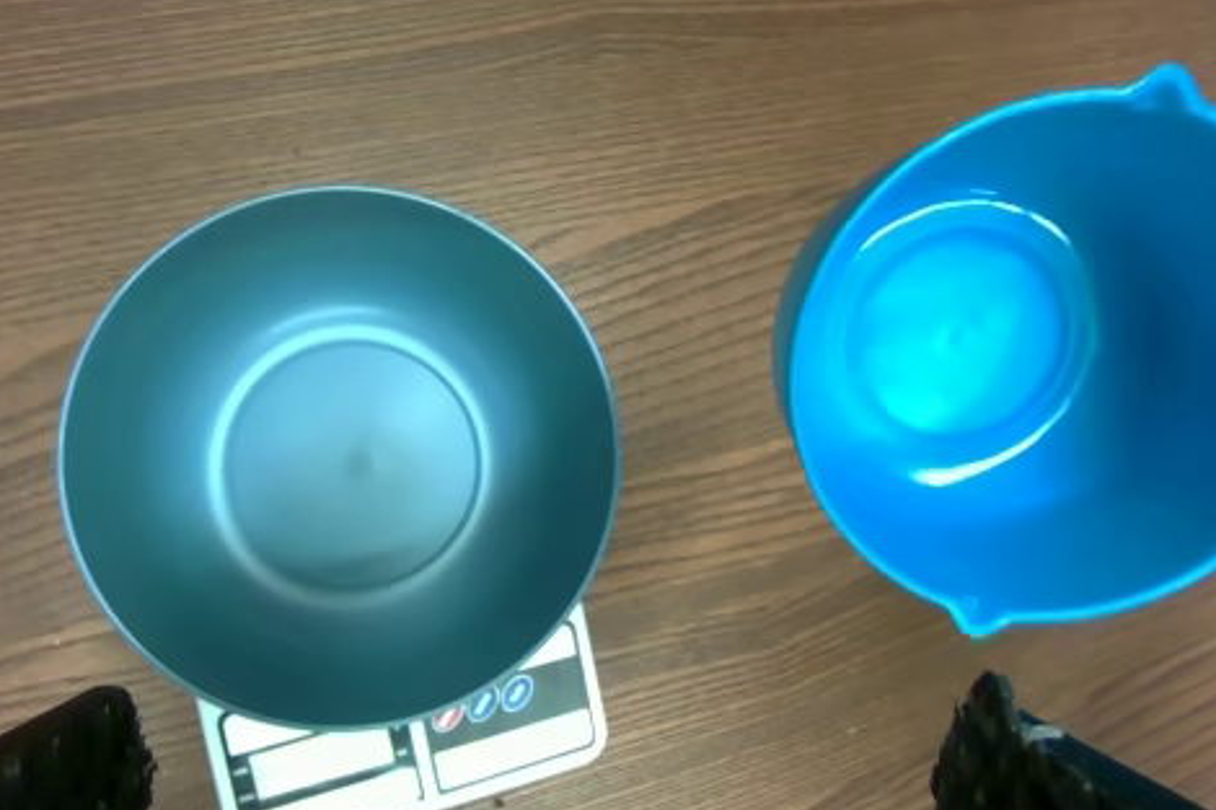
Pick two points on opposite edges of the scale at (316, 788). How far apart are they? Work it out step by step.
Real size: about 15.3 cm
Edges: (215, 788), (599, 692)
Apparent size = sqrt((599 - 215)^2 + (788 - 692)^2) = 396 px
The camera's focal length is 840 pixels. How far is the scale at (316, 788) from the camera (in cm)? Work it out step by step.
Distance from the camera = focal length * real size / apparent size = 840 * 15.3 / 396 = 32.5 cm
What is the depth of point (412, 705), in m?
0.256
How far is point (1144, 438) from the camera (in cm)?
16.1
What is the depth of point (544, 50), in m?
0.396
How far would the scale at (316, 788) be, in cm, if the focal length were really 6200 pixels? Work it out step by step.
Distance from the camera = focal length * real size / apparent size = 6200 * 15.3 / 396 = 239.5 cm
